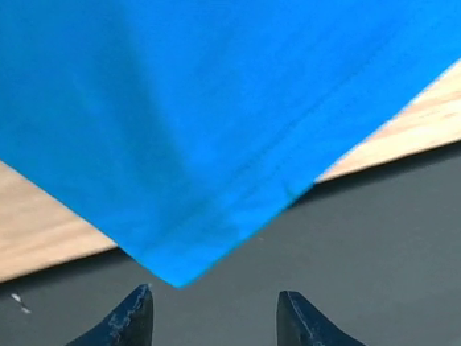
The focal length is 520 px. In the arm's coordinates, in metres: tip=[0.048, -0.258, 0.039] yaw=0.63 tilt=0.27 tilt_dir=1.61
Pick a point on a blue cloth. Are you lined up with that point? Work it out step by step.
Blue cloth: pixel (171, 73)
Where the gripper would land: (205, 243)
Offset right in the image ≈ -0.008 m
Offset up in the image ≈ 0.057 m
Image right, in the arm's axes = (cos(yaw), sin(yaw)) = (cos(0.63), sin(0.63)) = (0.808, 0.589)
Image up, in the arm's axes = (-sin(yaw), cos(yaw)) = (-0.589, 0.808)
Move = offset right × image right + offset up × image up = -0.008 × (0.808, 0.589) + 0.057 × (-0.589, 0.808) = (-0.040, 0.041) m
New position = tip + move = (0.048, -0.258) + (-0.040, 0.041) = (0.008, -0.217) m
Distance to move = √((-0.040)² + 0.041²) = 0.057 m
Lined up (within 0.02 m)? 0.057 ≥ 0.02, so no
